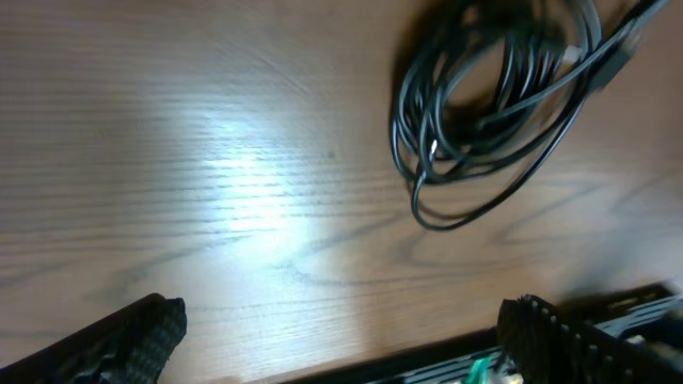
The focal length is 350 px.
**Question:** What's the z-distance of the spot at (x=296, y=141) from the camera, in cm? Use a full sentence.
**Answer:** The camera sees the spot at (x=296, y=141) at a depth of 19.9 centimetres.

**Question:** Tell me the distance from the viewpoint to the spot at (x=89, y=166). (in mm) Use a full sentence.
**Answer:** Looking through the camera, the spot at (x=89, y=166) is about 173 millimetres away.

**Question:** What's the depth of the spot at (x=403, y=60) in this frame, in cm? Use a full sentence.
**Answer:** The range from the camera to the spot at (x=403, y=60) is 19.1 centimetres.

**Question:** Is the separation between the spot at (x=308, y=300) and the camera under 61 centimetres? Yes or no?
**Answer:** Yes

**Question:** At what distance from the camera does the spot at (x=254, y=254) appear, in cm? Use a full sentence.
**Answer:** The range from the camera to the spot at (x=254, y=254) is 23.8 centimetres.

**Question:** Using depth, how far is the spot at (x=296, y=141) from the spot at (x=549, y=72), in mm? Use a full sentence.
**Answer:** As the crow flies, the spot at (x=296, y=141) to the spot at (x=549, y=72) is 151 millimetres.

